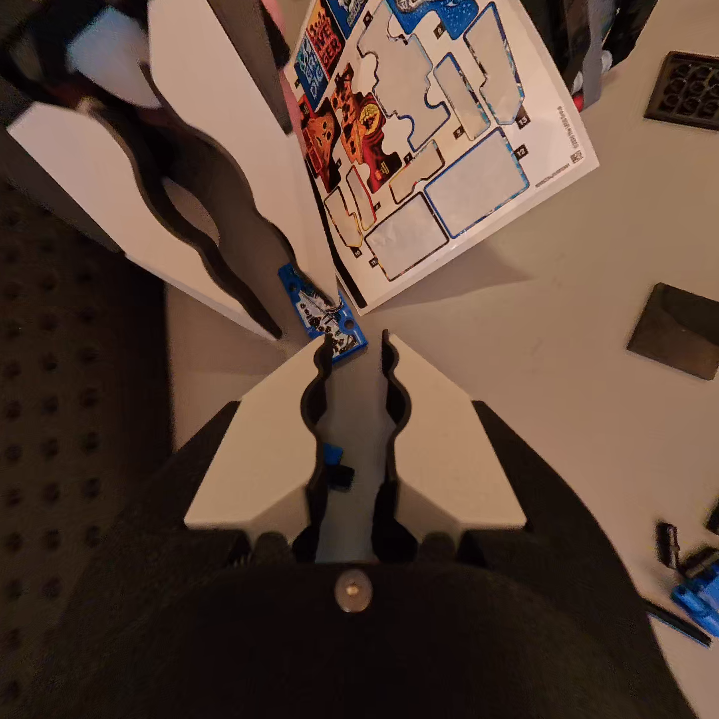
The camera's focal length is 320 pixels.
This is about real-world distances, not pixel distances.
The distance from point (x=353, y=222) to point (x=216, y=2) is 8.2 centimeters.
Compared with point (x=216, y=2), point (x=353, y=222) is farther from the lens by 6.8 centimeters.
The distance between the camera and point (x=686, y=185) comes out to 14.7 centimeters.
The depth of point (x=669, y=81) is 15.4 centimeters.
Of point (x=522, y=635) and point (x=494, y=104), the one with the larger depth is point (x=494, y=104).
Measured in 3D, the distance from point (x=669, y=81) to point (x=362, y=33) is 14.4 centimeters.
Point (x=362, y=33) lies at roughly 14.0 centimeters from the camera.
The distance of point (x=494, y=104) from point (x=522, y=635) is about 14.8 centimeters.
